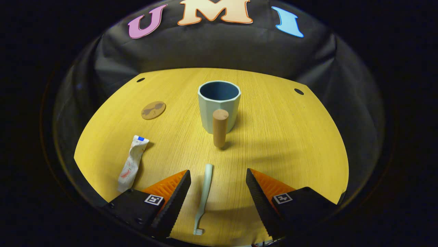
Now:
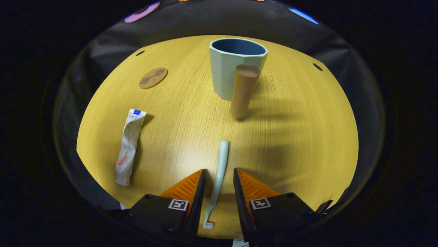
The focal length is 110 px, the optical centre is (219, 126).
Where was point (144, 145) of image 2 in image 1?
[145, 165]
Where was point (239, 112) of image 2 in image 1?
[219, 144]
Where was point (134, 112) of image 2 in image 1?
[139, 138]
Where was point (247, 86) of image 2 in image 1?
[221, 126]
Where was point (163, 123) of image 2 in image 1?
[161, 149]
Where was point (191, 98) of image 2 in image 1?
[185, 131]
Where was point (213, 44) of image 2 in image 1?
[200, 89]
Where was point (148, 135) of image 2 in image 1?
[149, 157]
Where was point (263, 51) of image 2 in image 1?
[236, 94]
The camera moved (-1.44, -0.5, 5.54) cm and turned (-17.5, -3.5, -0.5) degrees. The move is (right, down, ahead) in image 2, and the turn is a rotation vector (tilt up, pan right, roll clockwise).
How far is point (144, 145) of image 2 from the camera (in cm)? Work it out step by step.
In image 1: (145, 165)
Lens distortion: too large to triangulate
Estimated depth ≈ 16.3 cm
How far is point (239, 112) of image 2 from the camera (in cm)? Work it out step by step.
In image 1: (219, 144)
Lens distortion: small
With the camera's turn undone = (219, 144) rotated by (17.5, 3.5, 0.5) degrees = (226, 110)
Shift in x = 226 − 239 = -13 px
Pixels from centre = 226 − 219 = 7 px
Depth = (focal length × move right − pixels from centre × move ahead) / shift = (110 × (-1.44) − 7 × 5.54) / (-13) = (-158.4 − 38.78) / (-13) = -197.18 / (-13) = 15.2 cm
